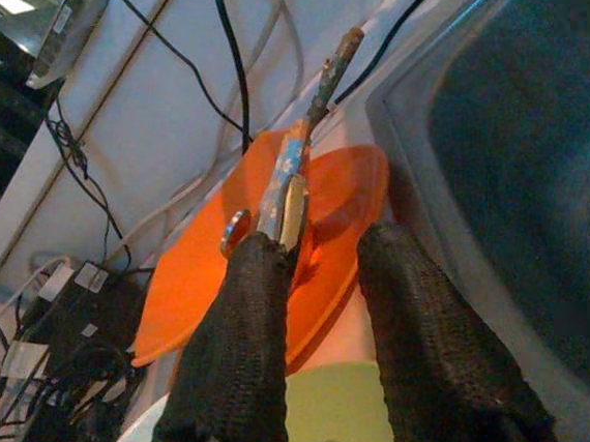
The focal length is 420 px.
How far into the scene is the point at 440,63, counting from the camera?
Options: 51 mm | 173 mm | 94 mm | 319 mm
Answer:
319 mm
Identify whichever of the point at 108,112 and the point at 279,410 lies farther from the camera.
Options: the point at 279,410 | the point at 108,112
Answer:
the point at 108,112
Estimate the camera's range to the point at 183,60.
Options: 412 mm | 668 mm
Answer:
412 mm
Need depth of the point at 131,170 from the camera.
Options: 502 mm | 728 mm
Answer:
502 mm
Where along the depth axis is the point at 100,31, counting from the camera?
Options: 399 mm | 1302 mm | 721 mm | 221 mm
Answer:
399 mm
